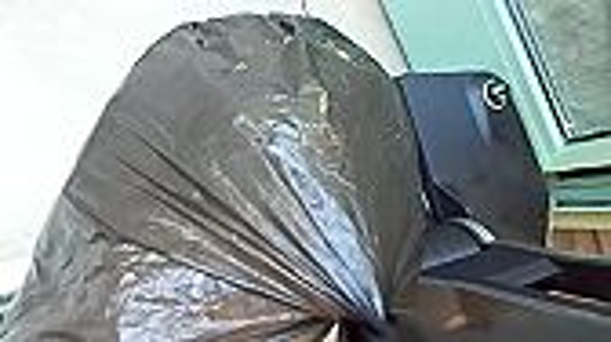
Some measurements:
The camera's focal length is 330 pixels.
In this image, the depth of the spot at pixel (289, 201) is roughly 5.4 inches.
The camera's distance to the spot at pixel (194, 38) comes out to 9.0 inches.
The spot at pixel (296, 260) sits 5.1 inches from the camera.
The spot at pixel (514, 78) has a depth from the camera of 30.8 inches.
